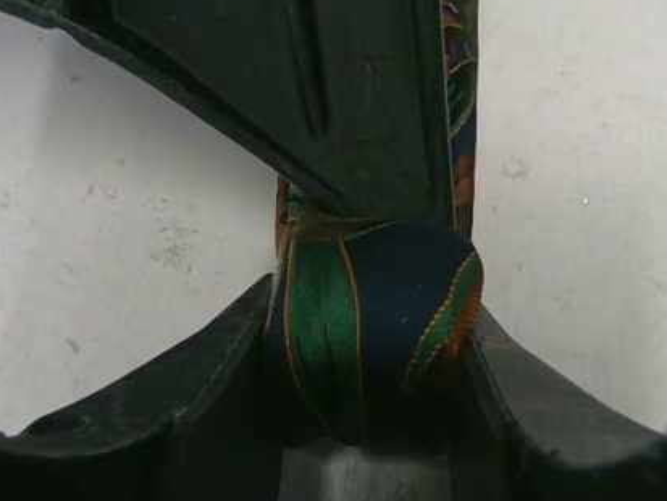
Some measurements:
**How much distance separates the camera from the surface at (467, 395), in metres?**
Its depth is about 0.10m.

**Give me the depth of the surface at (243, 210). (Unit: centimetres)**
Maybe 17cm.

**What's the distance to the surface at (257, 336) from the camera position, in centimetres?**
Approximately 11cm.

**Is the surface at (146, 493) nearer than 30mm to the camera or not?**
Nope.

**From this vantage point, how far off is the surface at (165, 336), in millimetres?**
About 155mm.

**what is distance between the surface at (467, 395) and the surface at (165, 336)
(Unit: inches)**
3in

